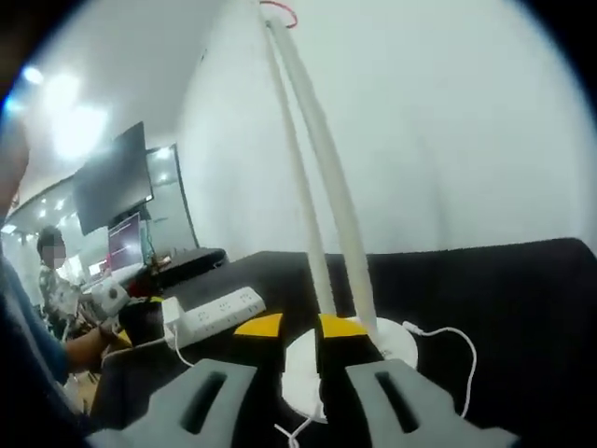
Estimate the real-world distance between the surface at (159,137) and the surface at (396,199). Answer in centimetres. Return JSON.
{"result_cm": 306.2}
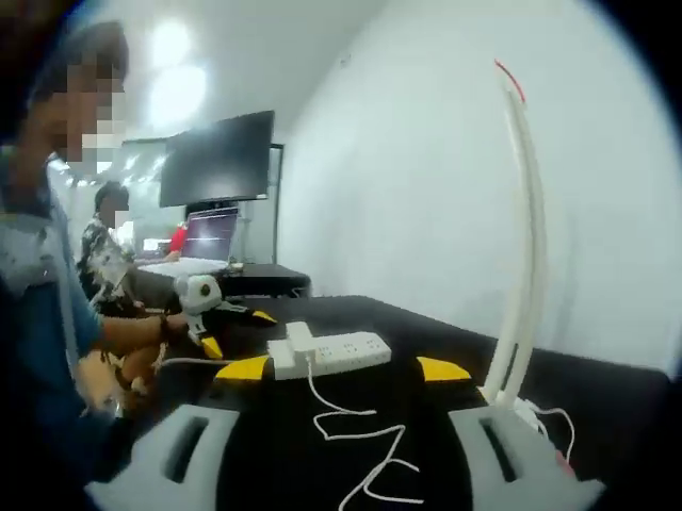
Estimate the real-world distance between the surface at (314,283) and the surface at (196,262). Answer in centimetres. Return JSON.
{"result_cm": 87.6}
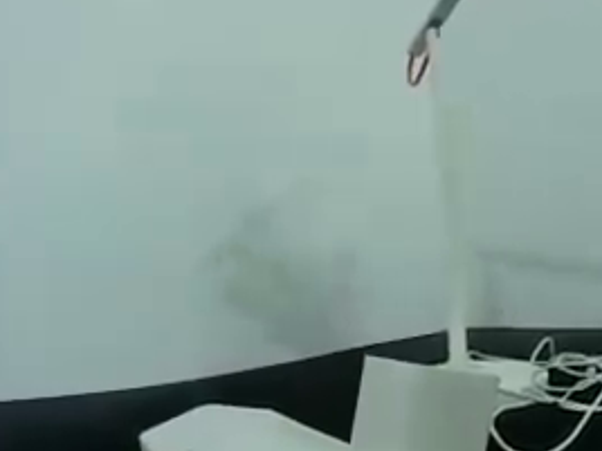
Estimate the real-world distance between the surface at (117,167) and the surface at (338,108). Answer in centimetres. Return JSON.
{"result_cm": 37.5}
